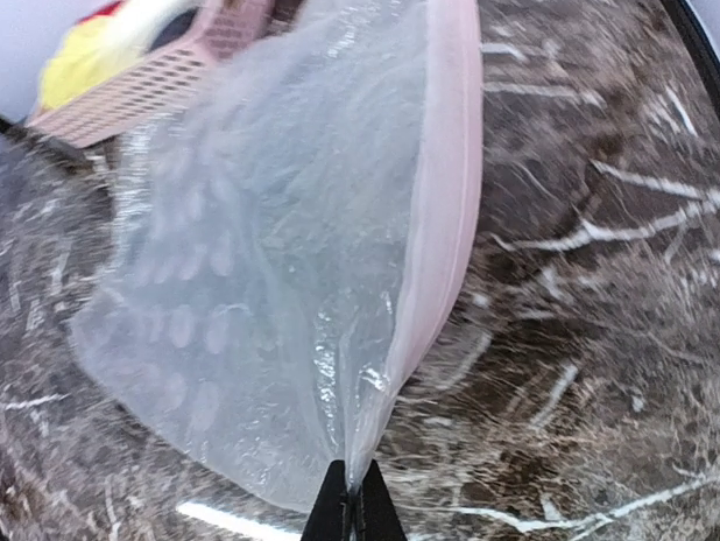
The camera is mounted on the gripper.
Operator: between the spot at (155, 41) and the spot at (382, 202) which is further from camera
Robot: the spot at (155, 41)
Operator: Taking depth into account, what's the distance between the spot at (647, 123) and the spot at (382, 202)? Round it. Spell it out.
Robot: twenty centimetres
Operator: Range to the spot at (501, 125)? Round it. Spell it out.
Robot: twenty-five centimetres
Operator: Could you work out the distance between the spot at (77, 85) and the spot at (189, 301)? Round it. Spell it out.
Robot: twenty-eight centimetres
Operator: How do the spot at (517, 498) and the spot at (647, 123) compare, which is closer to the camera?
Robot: the spot at (517, 498)
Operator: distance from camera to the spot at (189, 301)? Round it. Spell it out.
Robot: twenty-eight centimetres
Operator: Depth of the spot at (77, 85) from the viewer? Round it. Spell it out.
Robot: thirty-one centimetres
